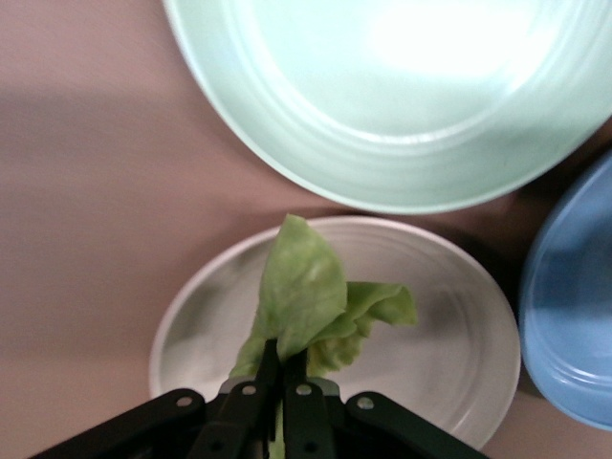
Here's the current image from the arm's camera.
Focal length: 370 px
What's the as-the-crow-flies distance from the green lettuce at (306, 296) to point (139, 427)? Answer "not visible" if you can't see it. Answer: Close to 68 mm.
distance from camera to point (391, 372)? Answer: It's roughly 222 mm from the lens.
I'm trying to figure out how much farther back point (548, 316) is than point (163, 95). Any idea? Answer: Estimated 40 mm.
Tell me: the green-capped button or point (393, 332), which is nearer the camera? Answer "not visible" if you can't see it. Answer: not visible
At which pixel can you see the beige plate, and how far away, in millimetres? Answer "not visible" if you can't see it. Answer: (448, 316), 207 mm
